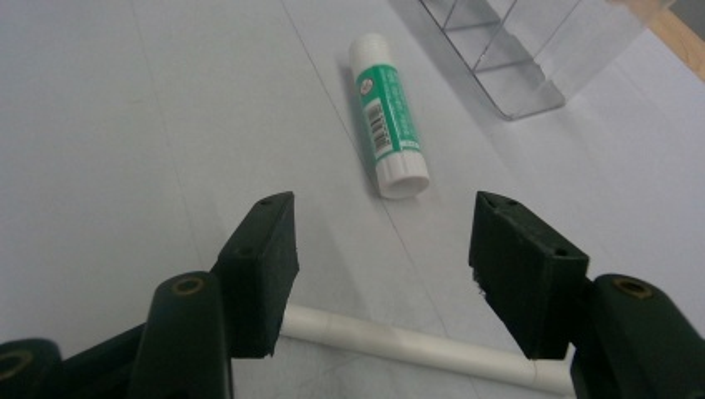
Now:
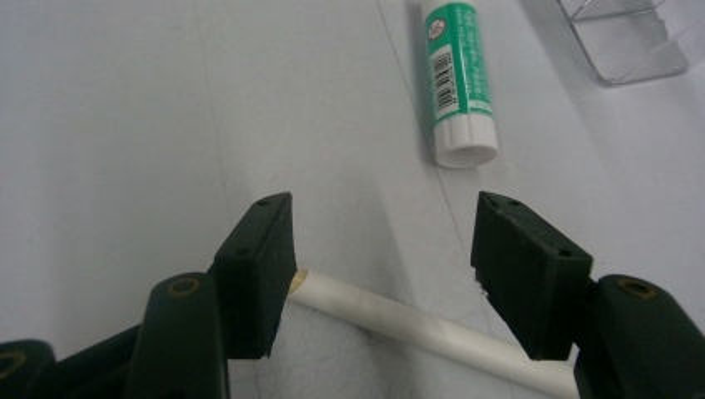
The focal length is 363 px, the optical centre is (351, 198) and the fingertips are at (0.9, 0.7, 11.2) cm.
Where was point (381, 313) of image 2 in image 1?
[352, 332]
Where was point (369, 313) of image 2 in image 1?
[341, 333]
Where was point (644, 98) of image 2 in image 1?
[538, 128]
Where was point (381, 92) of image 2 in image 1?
[326, 141]
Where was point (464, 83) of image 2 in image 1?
[395, 128]
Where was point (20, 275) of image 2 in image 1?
out of view
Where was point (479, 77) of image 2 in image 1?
[406, 121]
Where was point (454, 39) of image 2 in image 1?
[382, 93]
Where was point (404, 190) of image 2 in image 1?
[357, 222]
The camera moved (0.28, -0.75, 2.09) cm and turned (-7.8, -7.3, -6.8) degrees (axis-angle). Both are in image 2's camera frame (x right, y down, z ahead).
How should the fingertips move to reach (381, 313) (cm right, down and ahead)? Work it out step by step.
Same point in image 1: (352, 332)
Lens distortion: small
Without the rotation = (352, 332) rotated by (7.8, 7.3, 6.8) degrees = (385, 281)
Disparity in y = 281 − 313 = -32 px
Pixels from centre = 281 − 198 = 83 px
Depth = (focal length × move down − pixels from centre × move ahead) ÷ disparity = (363 × (-0.75) − 83 × 2.09) ÷ (-32) = (-272.25 − 173.47) ÷ (-32) = -445.72 ÷ (-32) = 13.9 cm
Right of the camera = (x − centre x) × depth ÷ focal length = (381 − 351) × 13.9 ÷ 363 = 1.1 cm
Down from the camera = (y − centre y) × depth ÷ focal length = (313 − 198) × 13.9 ÷ 363 = 4.4 cm
Offset = (right, down, depth) − fingertips = (1.1, 4.4, 13.9) − (0.9, 0.7, 11.2) = (0.2, 3.7, 2.7) cm
Would closing now pinch that exact spot? no
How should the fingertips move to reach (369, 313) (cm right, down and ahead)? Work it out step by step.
Same point in image 1: (341, 333)
Lens distortion: small
Without the rotation = (341, 333) rotated by (7.8, 7.3, 6.8) degrees = (374, 280)
Disparity in y = 280 − 313 = -33 px
Pixels from centre = 280 − 198 = 82 px
Depth = (focal length × move down − pixels from centre × move ahead) ÷ disparity = (363 × (-0.75) − 82 × 2.09) ÷ (-33) = (-272.25 − 171.38) ÷ (-33) = -443.63 ÷ (-33) = 13.4 cm
Right of the camera = (x − centre x) × depth ÷ focal length = (369 − 351) × 13.4 ÷ 363 = 0.7 cm
Down from the camera = (y − centre y) × depth ÷ focal length = (313 − 198) × 13.4 ÷ 363 = 4.2 cm
Offset = (right, down, depth) − fingertips = (0.7, 4.2, 13.4) − (0.9, 0.7, 11.2) = (-0.2, 3.5, 2.2) cm
Would closing now pinch that exact spot? no
